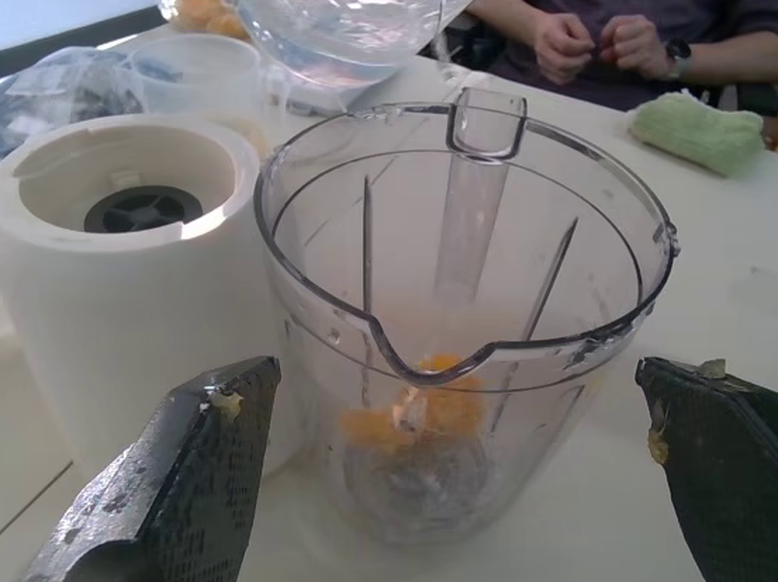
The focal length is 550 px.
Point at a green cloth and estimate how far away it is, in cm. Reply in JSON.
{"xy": [702, 132], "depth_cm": 57.9}
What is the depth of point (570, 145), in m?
0.204
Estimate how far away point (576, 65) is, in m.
0.860
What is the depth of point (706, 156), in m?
0.570
